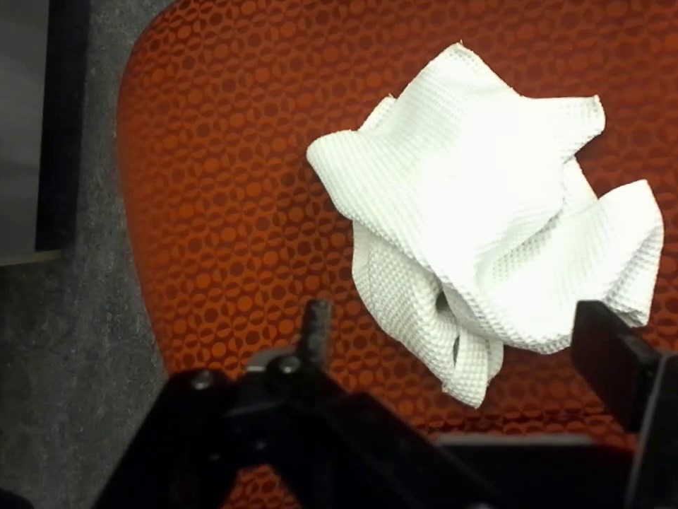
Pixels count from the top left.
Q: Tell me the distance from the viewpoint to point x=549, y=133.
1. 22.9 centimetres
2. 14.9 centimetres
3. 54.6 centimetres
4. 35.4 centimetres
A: 4
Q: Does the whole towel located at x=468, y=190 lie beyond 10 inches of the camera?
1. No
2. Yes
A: 2
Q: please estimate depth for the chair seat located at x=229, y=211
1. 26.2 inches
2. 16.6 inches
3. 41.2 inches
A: 2
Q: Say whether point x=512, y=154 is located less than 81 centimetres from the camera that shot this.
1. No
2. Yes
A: 2
